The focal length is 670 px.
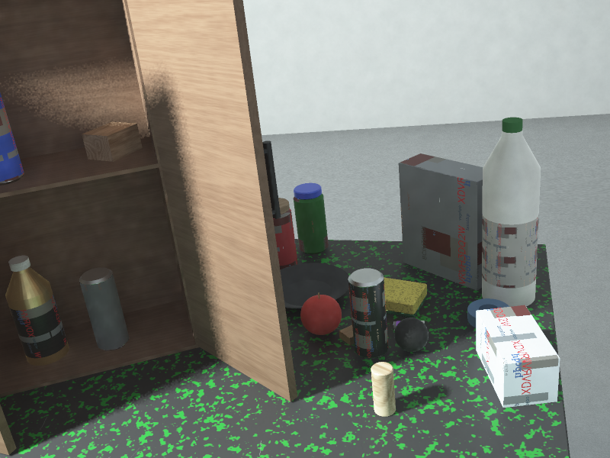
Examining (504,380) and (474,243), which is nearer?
(504,380)

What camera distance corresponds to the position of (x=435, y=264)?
1.24 m

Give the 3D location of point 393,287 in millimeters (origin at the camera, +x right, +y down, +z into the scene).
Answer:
(153, 101, 1170)

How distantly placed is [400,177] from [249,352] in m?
0.44

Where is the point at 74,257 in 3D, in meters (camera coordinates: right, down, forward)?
(-0.399, 0.049, 1.164)

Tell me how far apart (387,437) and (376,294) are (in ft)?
0.68

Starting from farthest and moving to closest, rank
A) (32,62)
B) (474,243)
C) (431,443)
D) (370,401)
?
1. (474,243)
2. (32,62)
3. (370,401)
4. (431,443)

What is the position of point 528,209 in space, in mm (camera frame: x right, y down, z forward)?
(349, -30, 1047)

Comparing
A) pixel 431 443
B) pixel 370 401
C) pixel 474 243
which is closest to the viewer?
pixel 431 443

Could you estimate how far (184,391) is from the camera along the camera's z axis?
1.01m

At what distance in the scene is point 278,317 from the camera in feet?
2.95

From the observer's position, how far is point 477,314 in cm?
99.0

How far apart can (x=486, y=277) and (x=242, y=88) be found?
570mm

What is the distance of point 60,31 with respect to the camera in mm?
1024

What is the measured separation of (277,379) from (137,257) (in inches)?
15.16

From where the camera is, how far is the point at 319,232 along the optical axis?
1.35 meters

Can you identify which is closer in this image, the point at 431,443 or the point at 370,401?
the point at 431,443

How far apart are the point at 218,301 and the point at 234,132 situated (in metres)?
0.30

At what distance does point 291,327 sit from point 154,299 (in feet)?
0.90

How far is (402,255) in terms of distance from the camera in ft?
4.37

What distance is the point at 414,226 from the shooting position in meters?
1.25

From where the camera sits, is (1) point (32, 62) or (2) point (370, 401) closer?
(2) point (370, 401)

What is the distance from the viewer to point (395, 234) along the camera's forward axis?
2.86 metres
